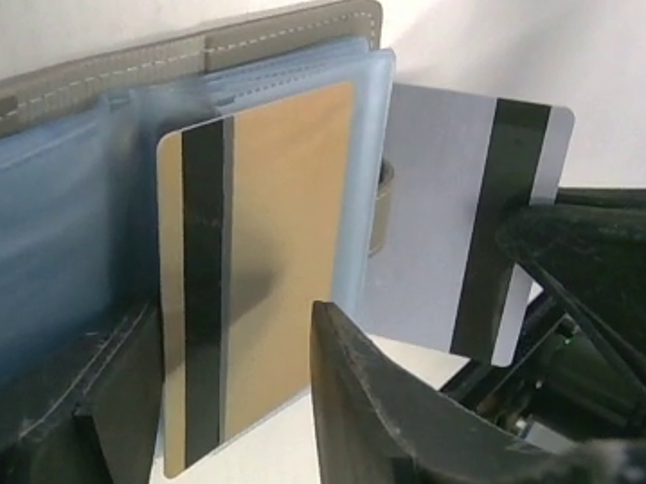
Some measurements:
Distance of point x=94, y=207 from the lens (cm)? 12.5
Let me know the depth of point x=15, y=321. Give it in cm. 11.9
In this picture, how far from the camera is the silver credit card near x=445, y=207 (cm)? 20.0
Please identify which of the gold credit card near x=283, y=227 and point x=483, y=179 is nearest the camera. gold credit card near x=283, y=227
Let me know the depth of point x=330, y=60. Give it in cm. 15.6
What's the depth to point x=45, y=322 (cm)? 12.5
